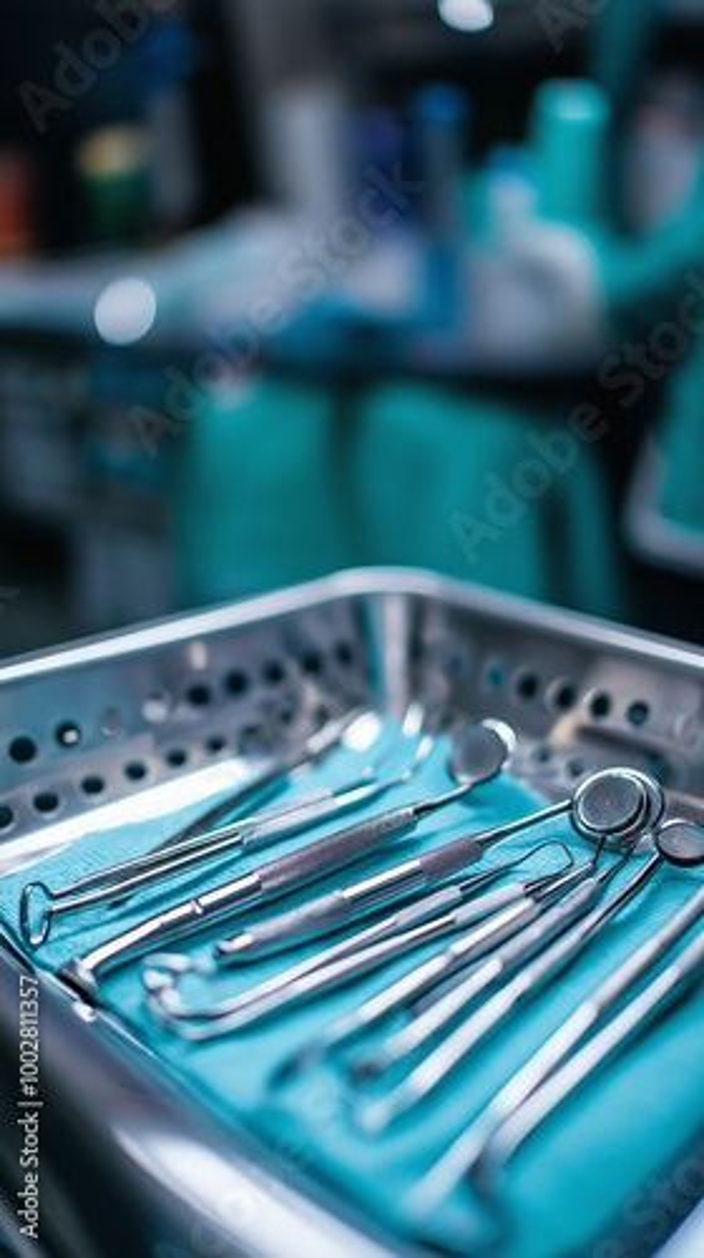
Query: Let me know whether the round mirror head near (612, 806) exceeds 2 inches in width. (Y/N)
Result: N
Query: How much distance lies between the curved dental hook near (340, 952) and the round mirror head near (612, 806), point to point? Answer in inches.
Result: Roughly 3.9 inches
